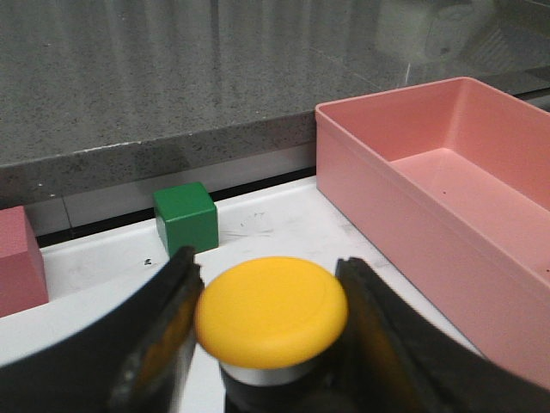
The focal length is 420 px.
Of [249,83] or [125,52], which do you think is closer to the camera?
[249,83]

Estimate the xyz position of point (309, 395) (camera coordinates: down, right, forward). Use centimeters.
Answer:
(4.8, 0.8, 9.9)

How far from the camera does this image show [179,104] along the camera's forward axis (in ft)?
1.491

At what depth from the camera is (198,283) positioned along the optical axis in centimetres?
11.0

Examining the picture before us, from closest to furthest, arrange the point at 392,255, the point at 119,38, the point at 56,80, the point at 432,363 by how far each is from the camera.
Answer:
the point at 432,363 → the point at 392,255 → the point at 56,80 → the point at 119,38

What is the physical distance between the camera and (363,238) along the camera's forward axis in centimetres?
43.4

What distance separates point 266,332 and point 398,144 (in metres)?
0.481

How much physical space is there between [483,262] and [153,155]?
0.967 ft

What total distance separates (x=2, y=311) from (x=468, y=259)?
363mm

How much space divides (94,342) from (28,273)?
1.001 ft

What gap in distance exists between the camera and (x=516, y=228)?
46.1 centimetres

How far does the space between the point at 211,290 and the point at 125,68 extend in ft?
1.600

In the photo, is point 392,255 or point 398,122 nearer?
point 392,255

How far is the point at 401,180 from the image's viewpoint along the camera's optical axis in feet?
1.155

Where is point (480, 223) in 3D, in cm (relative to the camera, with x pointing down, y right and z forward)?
(3.9, 22.4, 46.4)

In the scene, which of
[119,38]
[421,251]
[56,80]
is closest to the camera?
[421,251]

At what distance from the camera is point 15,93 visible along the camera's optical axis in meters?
0.453

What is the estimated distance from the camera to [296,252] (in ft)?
1.363

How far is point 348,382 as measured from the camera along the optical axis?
10.3 cm

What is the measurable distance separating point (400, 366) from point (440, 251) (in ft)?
0.924

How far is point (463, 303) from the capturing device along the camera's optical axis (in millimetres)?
330

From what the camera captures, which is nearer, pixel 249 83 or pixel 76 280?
pixel 76 280

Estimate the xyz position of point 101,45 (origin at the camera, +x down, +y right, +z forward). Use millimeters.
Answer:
(-197, -241, 589)
